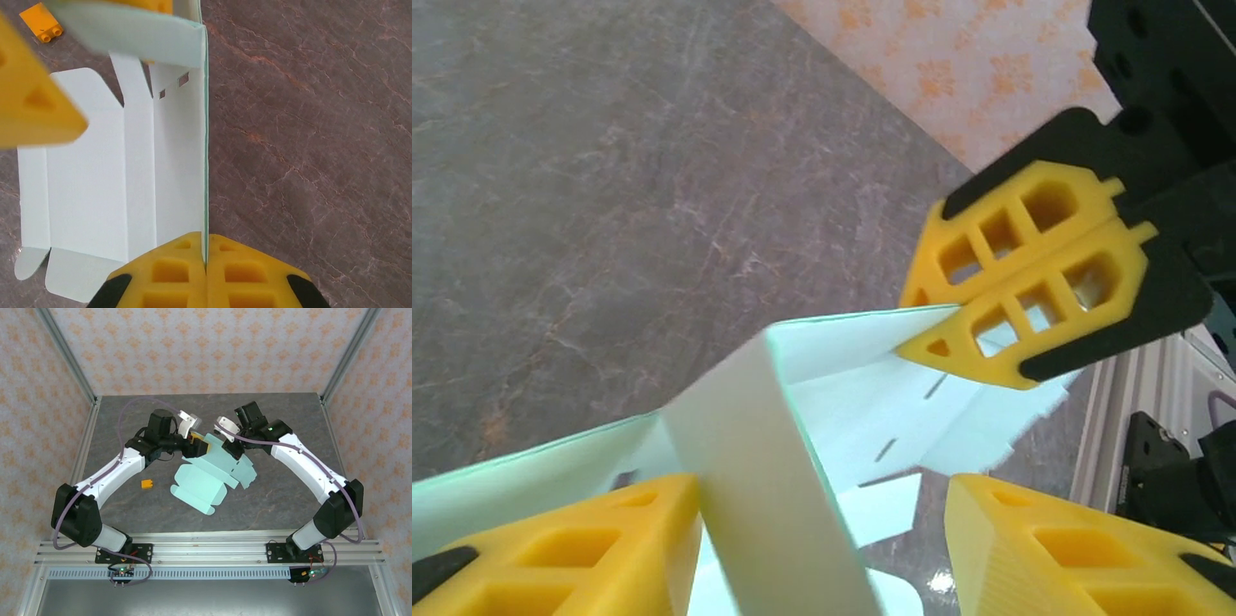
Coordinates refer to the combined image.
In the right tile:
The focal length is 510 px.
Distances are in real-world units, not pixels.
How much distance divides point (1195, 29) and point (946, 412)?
0.561 ft

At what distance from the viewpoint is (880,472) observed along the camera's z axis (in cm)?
25.8

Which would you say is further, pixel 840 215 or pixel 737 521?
pixel 840 215

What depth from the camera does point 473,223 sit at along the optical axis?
324 mm

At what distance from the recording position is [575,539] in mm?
71

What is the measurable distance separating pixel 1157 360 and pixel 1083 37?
1.253 feet

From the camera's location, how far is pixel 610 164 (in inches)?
15.58

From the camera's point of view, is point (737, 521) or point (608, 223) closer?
point (737, 521)

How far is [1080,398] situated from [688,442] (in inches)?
19.83

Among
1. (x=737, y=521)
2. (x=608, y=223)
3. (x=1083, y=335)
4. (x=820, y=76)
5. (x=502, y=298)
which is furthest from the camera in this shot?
(x=820, y=76)

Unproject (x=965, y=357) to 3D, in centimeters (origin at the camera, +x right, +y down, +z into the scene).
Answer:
(3.6, 1.2, 12.4)

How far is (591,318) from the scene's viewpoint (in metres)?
0.326

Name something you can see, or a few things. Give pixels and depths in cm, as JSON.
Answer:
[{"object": "box", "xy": [837, 385], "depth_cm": 14.6}]

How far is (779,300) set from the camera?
400 mm

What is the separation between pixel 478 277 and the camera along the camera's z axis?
308 millimetres

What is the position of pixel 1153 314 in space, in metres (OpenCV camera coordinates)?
(0.066, 0.001, 0.099)

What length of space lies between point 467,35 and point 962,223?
46.3 centimetres

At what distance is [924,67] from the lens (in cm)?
64.8
